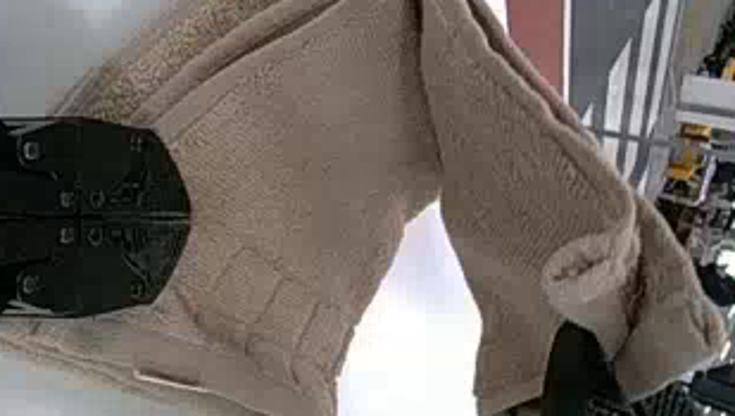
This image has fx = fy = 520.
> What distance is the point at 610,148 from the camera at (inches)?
approx. 192.0 in
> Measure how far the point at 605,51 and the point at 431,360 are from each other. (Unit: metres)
approx. 4.004 m
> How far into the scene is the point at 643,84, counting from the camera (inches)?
approx. 206.3 in
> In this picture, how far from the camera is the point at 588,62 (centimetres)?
approx. 361.6 cm
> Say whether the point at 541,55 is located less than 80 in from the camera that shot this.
no
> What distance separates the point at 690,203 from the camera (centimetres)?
approx. 836.7 cm
